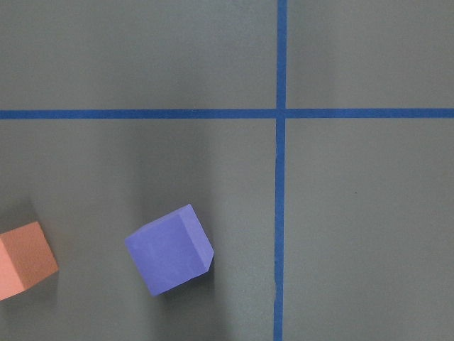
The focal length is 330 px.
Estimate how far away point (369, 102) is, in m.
0.349
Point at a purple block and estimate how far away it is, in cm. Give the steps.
Pixel: (171, 249)
Endpoints: (137, 268), (205, 234)
Span in pixels = √((205 - 137)² + (268 - 234)²) = 76 px
Physical span ≈ 7.7 cm
Depth = focal length × physical span / span in pixels = 330 × 7.7 / 76 = 33.4 cm
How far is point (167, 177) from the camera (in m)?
0.366
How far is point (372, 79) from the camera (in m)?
0.347
